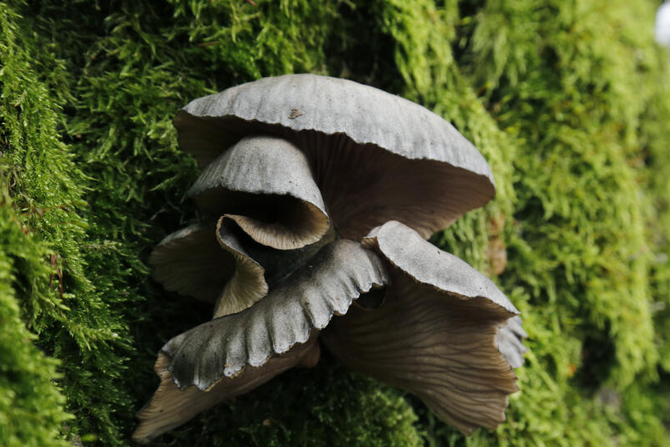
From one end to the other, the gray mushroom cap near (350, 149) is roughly 8.8 centimetres.
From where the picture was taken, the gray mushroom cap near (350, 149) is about 17.7 centimetres away.
